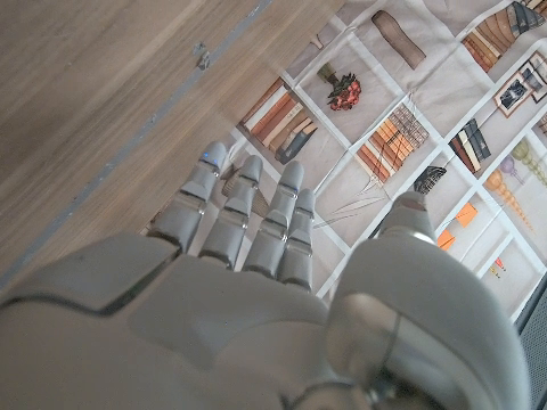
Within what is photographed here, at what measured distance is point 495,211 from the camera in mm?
641

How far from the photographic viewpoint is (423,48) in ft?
2.098

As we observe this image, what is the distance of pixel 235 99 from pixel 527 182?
31.10 inches

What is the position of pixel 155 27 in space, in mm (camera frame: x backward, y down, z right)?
(-203, -124, -89)

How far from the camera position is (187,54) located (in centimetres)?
25.7

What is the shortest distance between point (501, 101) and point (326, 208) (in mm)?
556

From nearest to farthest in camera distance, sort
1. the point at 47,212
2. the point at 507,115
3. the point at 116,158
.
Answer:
the point at 47,212, the point at 116,158, the point at 507,115

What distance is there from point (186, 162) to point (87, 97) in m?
0.276

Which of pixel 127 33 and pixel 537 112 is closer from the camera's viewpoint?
pixel 127 33

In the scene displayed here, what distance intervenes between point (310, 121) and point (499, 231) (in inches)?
22.60

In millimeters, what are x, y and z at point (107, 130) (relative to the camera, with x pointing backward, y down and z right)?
(-238, -61, -147)

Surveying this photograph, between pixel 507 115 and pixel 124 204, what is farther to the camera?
pixel 507 115

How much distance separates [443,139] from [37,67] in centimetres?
75.4

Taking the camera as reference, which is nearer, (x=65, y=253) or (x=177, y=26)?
(x=177, y=26)

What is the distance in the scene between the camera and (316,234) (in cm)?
59.4

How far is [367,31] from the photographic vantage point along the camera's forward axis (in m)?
0.626

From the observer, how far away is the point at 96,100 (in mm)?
203

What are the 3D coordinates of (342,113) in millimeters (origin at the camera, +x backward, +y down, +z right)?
(-611, -204, 168)

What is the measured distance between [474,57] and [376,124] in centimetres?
33.1

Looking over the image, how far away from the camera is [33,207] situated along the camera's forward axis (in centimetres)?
22.7

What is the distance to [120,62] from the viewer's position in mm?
197

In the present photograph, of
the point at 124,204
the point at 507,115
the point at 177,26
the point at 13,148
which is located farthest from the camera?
the point at 507,115

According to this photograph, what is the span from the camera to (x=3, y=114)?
15.6cm
